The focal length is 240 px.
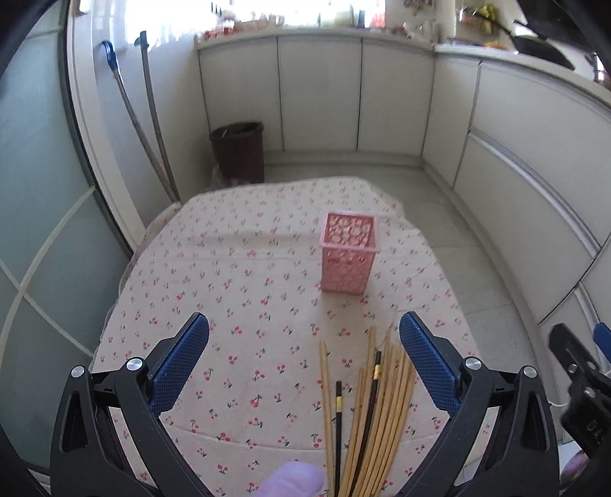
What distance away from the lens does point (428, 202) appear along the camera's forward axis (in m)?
1.002

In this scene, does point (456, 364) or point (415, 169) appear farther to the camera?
point (415, 169)

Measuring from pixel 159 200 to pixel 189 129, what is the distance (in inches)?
16.27

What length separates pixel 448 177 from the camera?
94.9 cm

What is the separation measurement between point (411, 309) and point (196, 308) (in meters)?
0.337

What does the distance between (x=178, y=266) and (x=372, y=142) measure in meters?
1.159

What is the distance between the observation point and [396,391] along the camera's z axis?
238 mm

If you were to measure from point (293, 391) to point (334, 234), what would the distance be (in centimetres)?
22.7

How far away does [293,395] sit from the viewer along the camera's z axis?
9.76 inches

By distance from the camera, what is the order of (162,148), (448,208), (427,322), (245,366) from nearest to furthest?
(245,366) → (427,322) → (162,148) → (448,208)

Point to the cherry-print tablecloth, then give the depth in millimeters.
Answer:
(237,275), 387 millimeters

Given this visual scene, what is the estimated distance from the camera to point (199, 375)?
0.853 ft

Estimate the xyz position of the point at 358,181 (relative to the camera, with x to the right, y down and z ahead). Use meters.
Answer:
(0.140, -0.177, 0.589)

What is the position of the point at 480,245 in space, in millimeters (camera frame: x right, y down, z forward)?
(733, -19, 789)

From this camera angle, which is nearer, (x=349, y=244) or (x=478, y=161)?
(x=349, y=244)

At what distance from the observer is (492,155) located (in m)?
0.610

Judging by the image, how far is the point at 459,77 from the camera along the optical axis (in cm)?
64.9

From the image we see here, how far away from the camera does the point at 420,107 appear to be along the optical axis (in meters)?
0.987

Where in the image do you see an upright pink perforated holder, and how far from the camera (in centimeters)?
(349, 258), 30.0 centimeters
